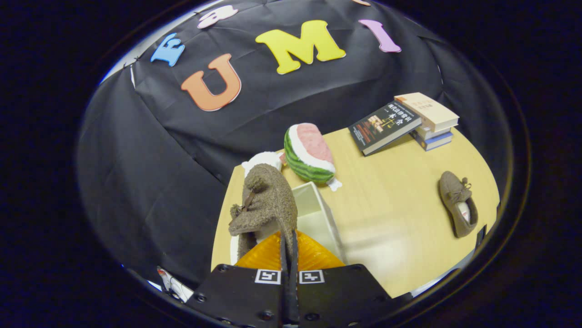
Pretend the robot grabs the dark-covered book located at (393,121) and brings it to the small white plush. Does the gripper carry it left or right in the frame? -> Left.
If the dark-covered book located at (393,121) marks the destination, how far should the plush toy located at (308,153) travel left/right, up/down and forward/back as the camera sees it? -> 320 mm right, 144 mm up, 16 mm back.
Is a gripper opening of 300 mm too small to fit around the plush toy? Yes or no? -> No.
